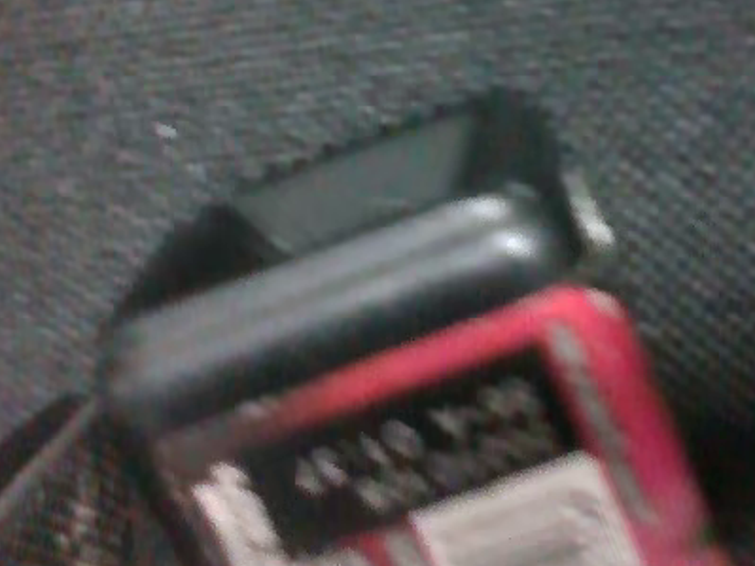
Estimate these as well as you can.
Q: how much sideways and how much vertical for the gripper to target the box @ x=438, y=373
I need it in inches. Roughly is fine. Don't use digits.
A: left by zero inches / up by one inch
